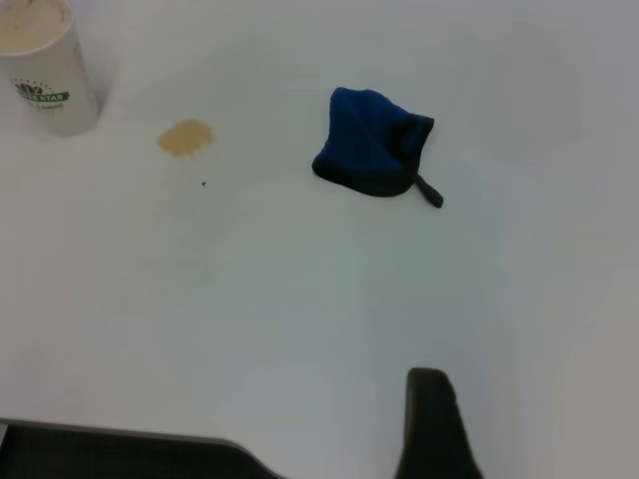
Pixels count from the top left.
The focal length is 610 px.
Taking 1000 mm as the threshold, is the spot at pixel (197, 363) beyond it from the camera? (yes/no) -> No.
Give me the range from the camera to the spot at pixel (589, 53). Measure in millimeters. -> 674 mm.
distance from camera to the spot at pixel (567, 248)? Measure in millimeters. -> 544 mm.
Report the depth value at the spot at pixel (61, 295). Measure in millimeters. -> 525 mm.
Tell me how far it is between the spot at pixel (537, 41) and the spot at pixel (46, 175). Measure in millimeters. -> 541 mm.
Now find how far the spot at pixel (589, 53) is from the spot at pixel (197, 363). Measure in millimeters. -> 534 mm.
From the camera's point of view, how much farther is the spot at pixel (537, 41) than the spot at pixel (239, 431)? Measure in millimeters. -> 221 mm.
